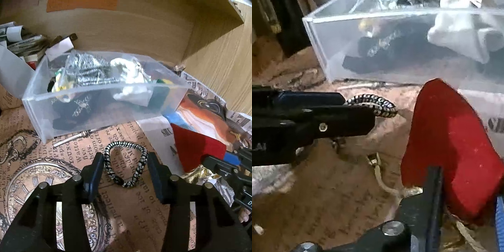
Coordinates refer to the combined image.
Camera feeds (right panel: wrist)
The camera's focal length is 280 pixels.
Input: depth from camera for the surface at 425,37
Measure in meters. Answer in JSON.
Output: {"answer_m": 0.209}
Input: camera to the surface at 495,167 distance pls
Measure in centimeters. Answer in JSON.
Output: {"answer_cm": 10.0}
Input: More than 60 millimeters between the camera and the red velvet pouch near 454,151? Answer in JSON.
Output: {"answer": true}
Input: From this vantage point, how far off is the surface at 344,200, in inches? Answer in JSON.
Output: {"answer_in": 6.8}
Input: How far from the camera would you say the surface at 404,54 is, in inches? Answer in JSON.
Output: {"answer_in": 9.2}
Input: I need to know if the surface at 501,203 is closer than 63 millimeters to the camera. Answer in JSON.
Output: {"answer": false}
